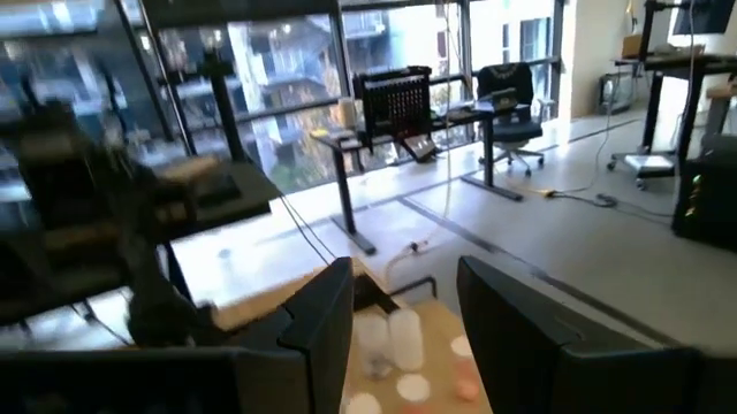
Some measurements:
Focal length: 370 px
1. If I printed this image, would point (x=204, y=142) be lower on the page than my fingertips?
No.
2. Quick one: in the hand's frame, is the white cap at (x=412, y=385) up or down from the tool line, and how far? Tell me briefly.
Shift 196mm down.
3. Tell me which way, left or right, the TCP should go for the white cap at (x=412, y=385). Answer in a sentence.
Relative to my fingers, the white cap at (x=412, y=385) is on my right.
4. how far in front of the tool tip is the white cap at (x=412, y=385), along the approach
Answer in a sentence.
Counting only the direction the gripper points, the white cap at (x=412, y=385) is ahead of the jaw tips by 145mm.
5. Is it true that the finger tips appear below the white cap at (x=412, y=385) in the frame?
No.
